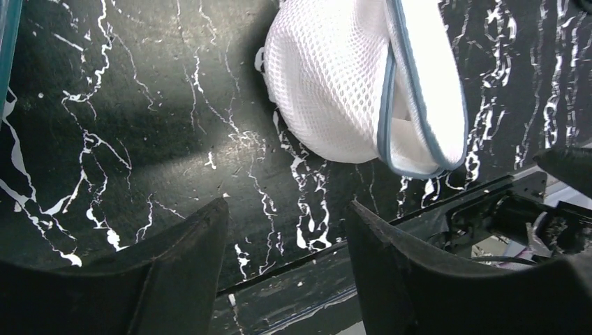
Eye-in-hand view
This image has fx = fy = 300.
> From where this photo was taken, how far away is point (486, 181)?
The distance from the camera to point (486, 181) is 416 mm.
> Measure the straight-line distance from point (566, 176) to point (486, 181).
A straight line from point (566, 176) to point (486, 181) would be 292 mm long.
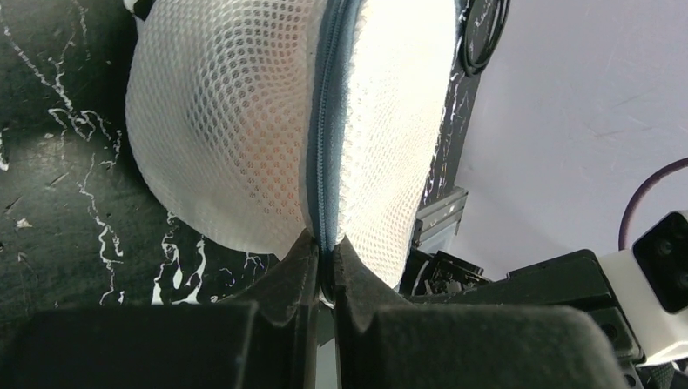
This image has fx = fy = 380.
> From where this photo was taken, how far away is point (80, 34)?
The distance from the camera to point (80, 34) is 165 mm.
> Measure the straight-line distance from point (80, 34) to point (516, 204).
A straight line from point (80, 34) to point (516, 204) would be 653 mm long.
